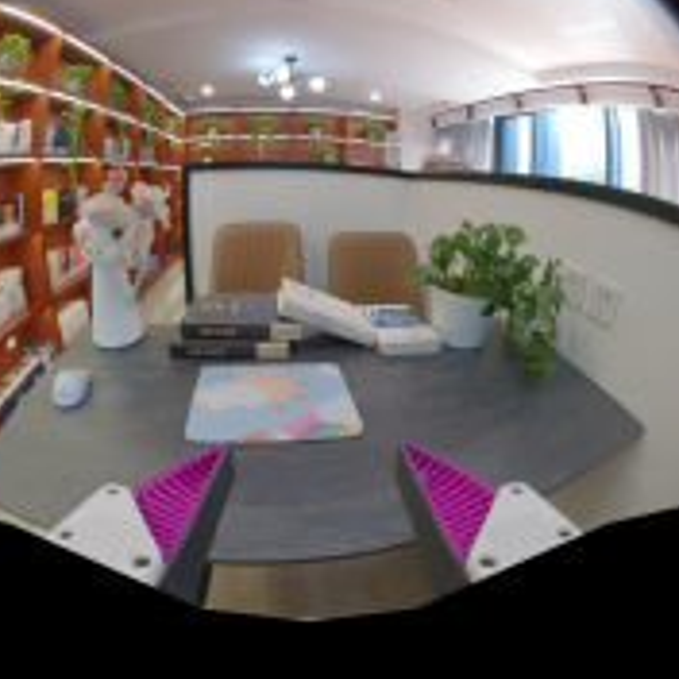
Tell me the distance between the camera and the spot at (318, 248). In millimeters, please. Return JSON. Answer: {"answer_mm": 1660}
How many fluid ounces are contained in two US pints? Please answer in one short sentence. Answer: Two US pints contain 32 US fluid ounces.
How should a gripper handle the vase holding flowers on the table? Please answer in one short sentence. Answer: It should be grasped gently around its body and kept upright so that it does not tip over or break.
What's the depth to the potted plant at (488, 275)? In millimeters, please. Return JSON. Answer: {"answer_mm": 643}
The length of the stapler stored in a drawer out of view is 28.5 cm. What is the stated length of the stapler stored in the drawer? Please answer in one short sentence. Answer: The stated length of the stapler is 28.5 cm.
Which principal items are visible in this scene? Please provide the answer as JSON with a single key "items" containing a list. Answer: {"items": ["table", "computer mouse", "mouse pad", "books", "vase with flowers", "potted plants", "chairs", "bookshelves", "ceiling light", "wall sockets", "window", "curtains", "gripper fingers"]}
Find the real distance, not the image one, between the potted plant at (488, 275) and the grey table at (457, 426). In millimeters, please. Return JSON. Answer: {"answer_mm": 323}
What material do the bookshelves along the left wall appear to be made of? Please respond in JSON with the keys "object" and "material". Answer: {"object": "bookshelves", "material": "wood"}
